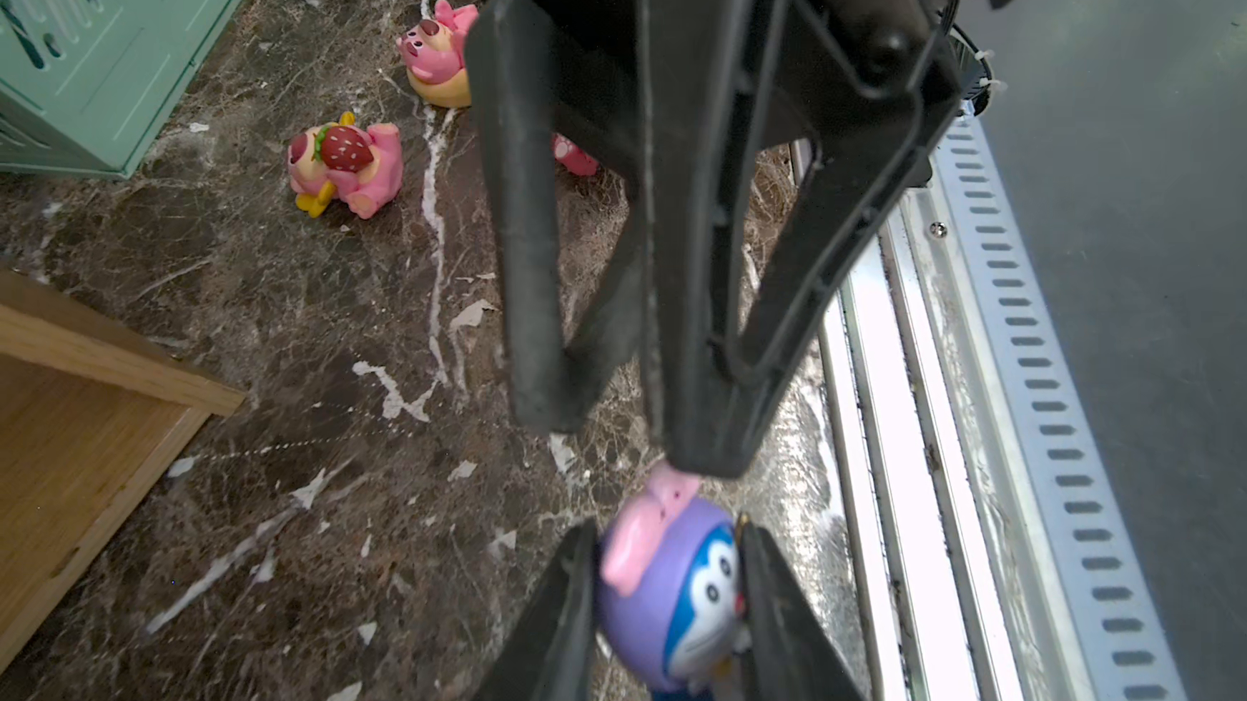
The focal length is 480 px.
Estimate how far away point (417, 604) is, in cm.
19.8
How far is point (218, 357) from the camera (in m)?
0.233
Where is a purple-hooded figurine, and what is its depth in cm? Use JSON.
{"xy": [669, 590], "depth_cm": 7.7}
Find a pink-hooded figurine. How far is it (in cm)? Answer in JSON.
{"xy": [431, 45], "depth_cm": 27.9}
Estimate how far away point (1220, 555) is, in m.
0.222
